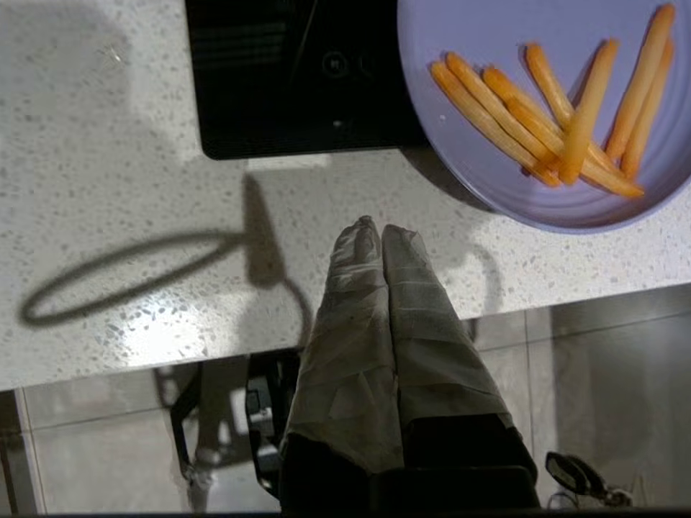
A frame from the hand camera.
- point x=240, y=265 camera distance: 23.7 centimeters
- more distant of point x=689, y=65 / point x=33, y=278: Point x=689, y=65
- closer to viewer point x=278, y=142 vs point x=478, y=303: Point x=278, y=142
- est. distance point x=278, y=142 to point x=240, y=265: 6.5 centimeters
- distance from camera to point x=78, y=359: 21.9 centimeters
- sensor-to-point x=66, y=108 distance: 21.0 centimeters
